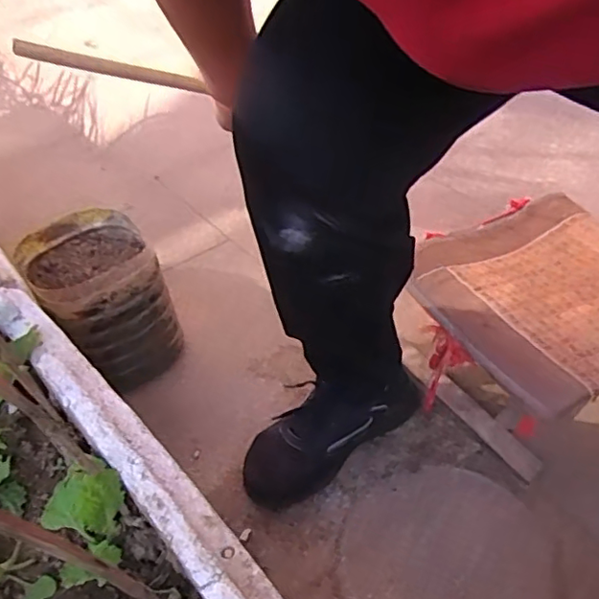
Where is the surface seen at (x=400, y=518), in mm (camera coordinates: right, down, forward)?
(117, 254, 637)

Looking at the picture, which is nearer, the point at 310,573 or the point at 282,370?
the point at 310,573

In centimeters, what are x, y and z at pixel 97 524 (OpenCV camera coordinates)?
(-12.3, 13.7, 33.9)

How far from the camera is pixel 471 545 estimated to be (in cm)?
60.4

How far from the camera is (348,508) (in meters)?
0.654

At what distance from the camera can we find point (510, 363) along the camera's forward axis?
0.595 meters

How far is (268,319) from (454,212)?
1.439 feet

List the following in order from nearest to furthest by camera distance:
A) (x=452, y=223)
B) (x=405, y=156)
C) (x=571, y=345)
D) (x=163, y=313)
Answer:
(x=405, y=156), (x=571, y=345), (x=163, y=313), (x=452, y=223)

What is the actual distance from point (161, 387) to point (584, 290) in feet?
1.852

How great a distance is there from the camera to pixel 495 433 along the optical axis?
676 mm

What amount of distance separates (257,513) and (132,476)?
0.346m

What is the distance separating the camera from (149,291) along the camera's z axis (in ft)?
2.558

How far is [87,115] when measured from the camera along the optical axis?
159.3 cm

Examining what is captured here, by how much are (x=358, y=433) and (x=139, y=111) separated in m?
1.165

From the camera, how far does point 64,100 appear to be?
5.566ft

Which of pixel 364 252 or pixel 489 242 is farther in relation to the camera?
pixel 489 242

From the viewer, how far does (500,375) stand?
23.36 inches

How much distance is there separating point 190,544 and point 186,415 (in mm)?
491

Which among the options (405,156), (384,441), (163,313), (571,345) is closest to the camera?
(405,156)

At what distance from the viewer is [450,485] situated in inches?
26.16

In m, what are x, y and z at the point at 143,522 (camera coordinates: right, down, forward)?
(-0.099, 0.142, 0.354)

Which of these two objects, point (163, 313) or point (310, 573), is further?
point (163, 313)

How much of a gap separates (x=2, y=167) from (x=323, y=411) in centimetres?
99.8
